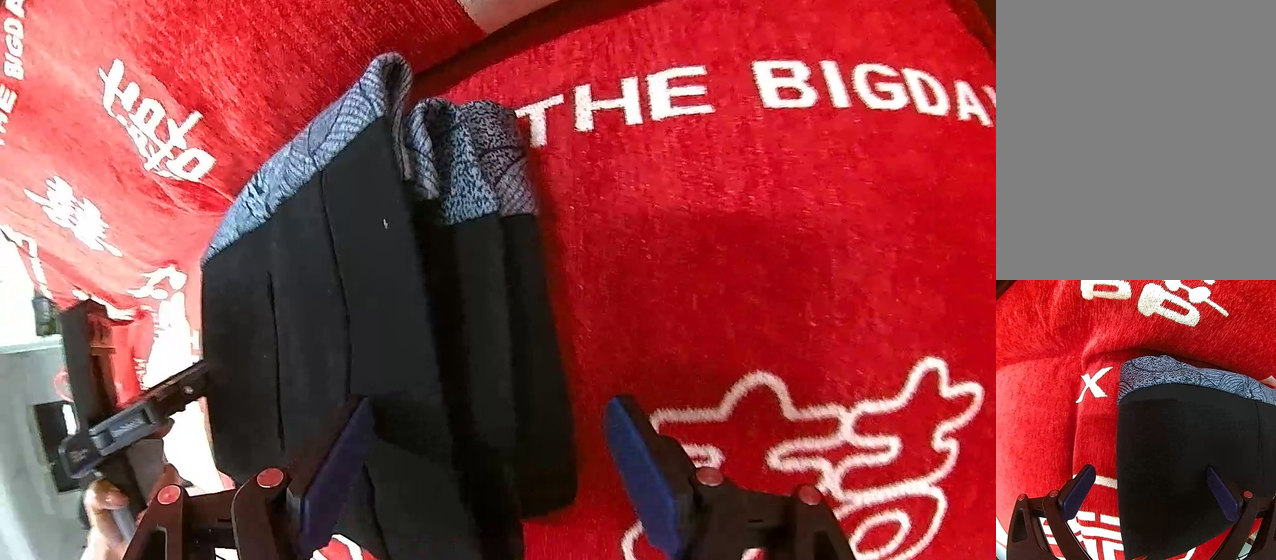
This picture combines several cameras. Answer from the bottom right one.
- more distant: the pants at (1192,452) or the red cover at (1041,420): The red cover
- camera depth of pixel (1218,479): 3 inches
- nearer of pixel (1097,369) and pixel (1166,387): Pixel (1166,387)
